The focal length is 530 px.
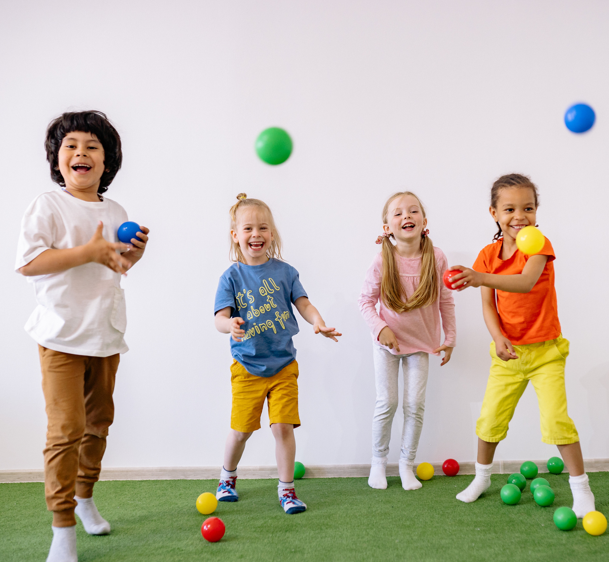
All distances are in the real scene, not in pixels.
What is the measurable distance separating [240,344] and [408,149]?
1280 mm

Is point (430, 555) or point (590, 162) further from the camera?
point (590, 162)

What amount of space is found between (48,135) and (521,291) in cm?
172

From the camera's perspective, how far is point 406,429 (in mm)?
2400

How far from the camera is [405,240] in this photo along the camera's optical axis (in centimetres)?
237

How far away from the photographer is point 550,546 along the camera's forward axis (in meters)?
1.62

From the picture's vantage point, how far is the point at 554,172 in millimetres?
2598

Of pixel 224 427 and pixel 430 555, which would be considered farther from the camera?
pixel 224 427

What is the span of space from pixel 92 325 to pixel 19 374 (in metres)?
1.22

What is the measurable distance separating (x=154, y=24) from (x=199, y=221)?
1.02 metres

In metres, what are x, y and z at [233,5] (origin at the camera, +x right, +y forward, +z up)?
(-0.35, 2.63, 1.37)

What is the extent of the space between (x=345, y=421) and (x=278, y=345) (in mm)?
693

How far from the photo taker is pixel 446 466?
2473mm

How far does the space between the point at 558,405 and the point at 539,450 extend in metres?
0.80

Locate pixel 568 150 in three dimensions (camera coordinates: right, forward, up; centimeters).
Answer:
(130, 260, 64)

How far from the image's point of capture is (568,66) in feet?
8.57

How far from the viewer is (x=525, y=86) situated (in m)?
2.61

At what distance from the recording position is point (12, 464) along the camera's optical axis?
8.45 ft

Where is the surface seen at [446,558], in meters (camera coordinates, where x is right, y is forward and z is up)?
(0.42, 1.55, -0.82)

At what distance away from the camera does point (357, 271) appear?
102 inches
